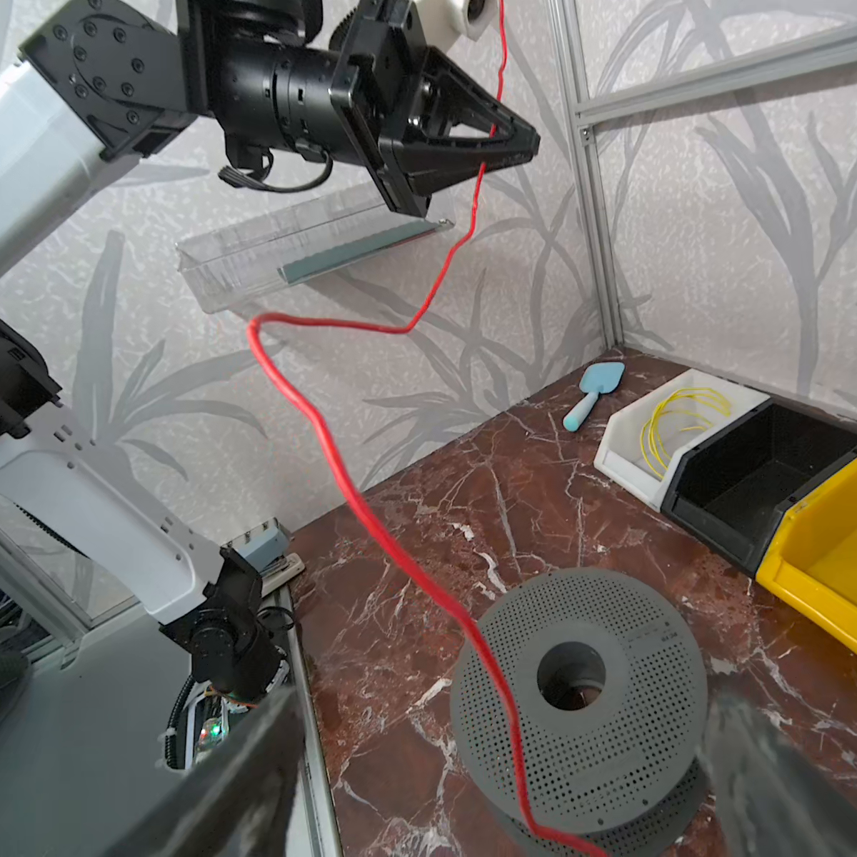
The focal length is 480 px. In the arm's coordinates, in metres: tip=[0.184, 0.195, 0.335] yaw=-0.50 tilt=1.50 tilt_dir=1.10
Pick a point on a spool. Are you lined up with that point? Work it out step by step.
Spool: pixel (594, 647)
Spot straight below the gripper: below the image
Gap right in the image ≈ 0.011 m
Gap up in the image ≈ 0.197 m
Image right, in the arm's axes = (cos(yaw), sin(yaw)) = (cos(-0.50), sin(-0.50)) = (0.878, -0.479)
Image up, in the arm's axes = (-sin(yaw), cos(yaw)) = (0.479, 0.878)
Move = gap right · image right + gap up · image up = 0.011 · (0.878, -0.479) + 0.197 · (0.479, 0.878) = (0.104, 0.168) m
Goal = tip + move = (0.184, 0.195) + (0.104, 0.168) = (0.288, 0.363) m
Length of the move = √(0.104² + 0.168²) = 0.198 m
Lined up (within 0.02 m)? 0.198 ≥ 0.02, so no
